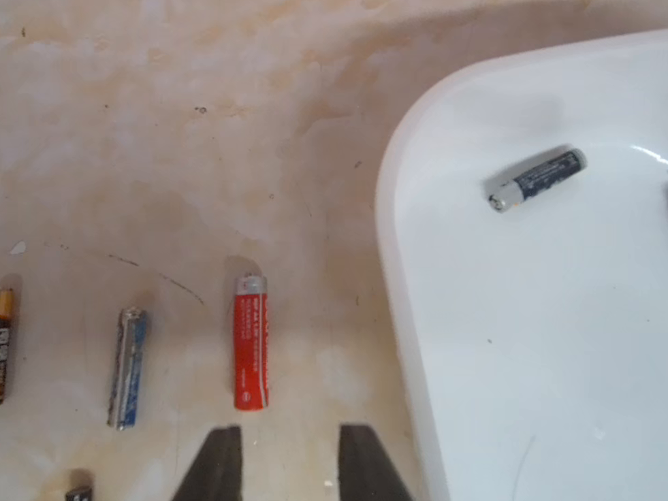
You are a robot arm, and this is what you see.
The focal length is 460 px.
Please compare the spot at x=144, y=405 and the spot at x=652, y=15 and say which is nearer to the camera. The spot at x=144, y=405 is the nearer one.
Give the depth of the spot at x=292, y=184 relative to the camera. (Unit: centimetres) It's 20 cm away.
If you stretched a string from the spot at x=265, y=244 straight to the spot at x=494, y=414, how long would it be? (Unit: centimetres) The distance is about 11 cm.
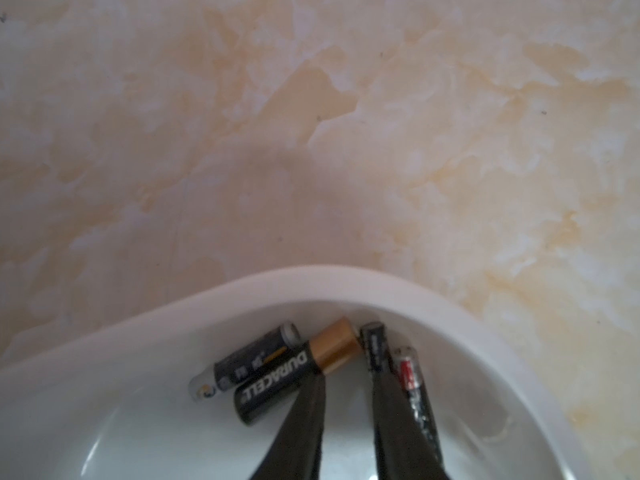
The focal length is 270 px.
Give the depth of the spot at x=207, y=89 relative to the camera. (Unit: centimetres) It's 12 cm away.
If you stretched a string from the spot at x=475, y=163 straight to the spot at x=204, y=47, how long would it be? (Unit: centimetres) The distance is about 13 cm.
